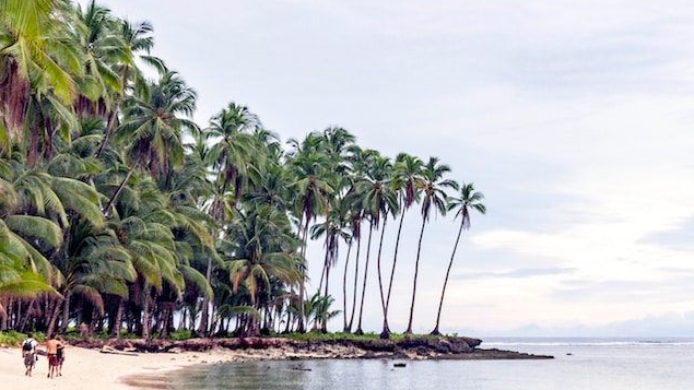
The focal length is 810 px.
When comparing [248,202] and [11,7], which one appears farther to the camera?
[248,202]

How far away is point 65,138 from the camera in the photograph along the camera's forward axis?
4711cm

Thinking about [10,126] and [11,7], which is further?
[10,126]

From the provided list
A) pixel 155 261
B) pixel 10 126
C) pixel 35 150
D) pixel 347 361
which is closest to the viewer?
pixel 10 126

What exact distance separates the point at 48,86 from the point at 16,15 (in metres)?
25.4

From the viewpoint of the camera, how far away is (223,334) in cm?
7250

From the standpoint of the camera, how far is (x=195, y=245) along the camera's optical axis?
61492mm

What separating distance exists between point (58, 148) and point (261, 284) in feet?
92.1

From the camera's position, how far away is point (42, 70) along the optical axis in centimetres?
2830

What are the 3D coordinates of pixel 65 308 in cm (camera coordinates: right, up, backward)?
(-1591, -639, -4793)

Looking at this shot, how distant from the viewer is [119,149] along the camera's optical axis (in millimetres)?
58034

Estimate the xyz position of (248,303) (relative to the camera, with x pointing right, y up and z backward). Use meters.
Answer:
(-8.43, -9.30, -71.67)

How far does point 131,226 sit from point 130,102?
942cm

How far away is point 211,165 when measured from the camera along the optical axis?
6808cm

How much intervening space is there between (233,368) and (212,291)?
1420 cm

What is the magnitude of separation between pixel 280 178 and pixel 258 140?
424 centimetres

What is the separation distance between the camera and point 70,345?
45.1 meters

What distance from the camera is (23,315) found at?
53086 millimetres

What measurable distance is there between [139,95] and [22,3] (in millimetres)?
45859

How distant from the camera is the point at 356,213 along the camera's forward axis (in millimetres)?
78519

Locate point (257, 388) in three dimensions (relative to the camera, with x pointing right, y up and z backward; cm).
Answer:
(-380, -825, -3567)

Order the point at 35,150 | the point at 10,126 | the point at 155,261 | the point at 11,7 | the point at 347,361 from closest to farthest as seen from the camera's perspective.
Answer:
the point at 11,7, the point at 10,126, the point at 35,150, the point at 155,261, the point at 347,361

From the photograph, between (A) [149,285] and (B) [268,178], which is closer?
(A) [149,285]
